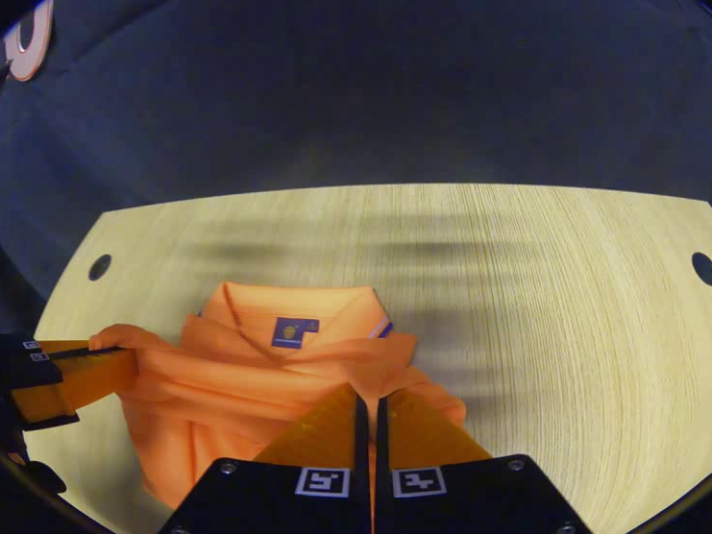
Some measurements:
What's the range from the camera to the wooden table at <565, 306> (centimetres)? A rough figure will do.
23 centimetres
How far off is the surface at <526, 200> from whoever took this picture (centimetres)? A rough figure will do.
31 centimetres
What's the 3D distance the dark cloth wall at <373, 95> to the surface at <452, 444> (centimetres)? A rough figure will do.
28 centimetres
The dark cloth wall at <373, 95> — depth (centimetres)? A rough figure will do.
23 centimetres
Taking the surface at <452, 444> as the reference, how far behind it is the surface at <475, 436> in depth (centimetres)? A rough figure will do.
9 centimetres
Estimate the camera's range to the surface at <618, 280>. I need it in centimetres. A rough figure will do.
22 centimetres
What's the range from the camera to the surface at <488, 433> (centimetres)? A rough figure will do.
18 centimetres
